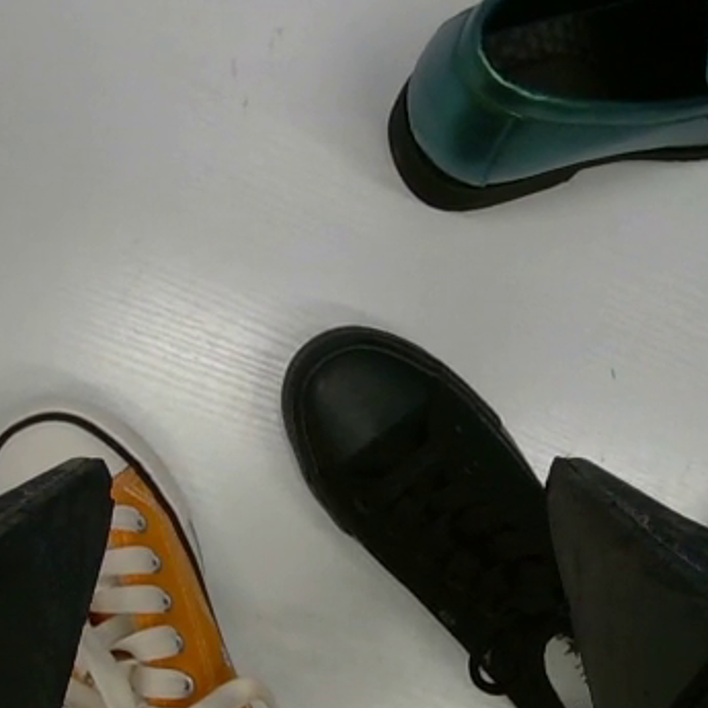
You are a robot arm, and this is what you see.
Pushing the orange sneaker at 179,702 in a straight line until it touches the black shoe at 415,477: which way does the orange sneaker at 179,702 travel in the camera's view, left or right? Return JSON.

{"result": "right"}

Once the picture is given a quarter turn to the right, is the black shoe at 415,477 positioned lower or higher than the orange sneaker at 179,702? Return JSON.

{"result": "lower"}

If you convert top-origin pixel y to y-up coordinates using y' = height - y, which has the larger y', the orange sneaker at 179,702 or the black shoe at 415,477? Return JSON.

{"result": "the black shoe"}

If pixel rows were numbered from the bottom of the photo upward, which of the orange sneaker at 179,702 or the black shoe at 415,477 would sit on a higher-numbered row? Return JSON.

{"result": "the black shoe"}

